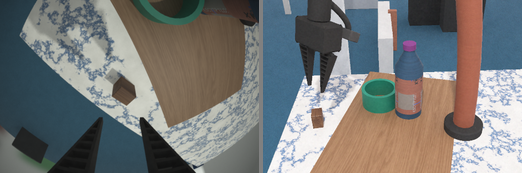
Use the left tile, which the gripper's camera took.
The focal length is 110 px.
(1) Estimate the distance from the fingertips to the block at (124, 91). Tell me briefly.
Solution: Around 6 centimetres, I'd say.
